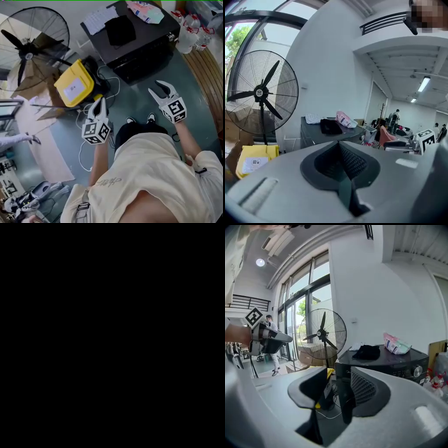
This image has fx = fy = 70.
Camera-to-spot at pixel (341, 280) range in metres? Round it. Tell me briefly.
Its depth is about 1.1 meters.
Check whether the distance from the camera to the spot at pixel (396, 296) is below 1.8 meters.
Yes
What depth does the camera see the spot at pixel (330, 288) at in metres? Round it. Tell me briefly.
The camera is 1.5 meters from the spot at pixel (330, 288).
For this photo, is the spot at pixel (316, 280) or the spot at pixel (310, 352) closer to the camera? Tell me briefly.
The spot at pixel (310, 352) is closer to the camera.
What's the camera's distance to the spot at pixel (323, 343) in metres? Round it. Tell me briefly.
Close to 1.1 meters.
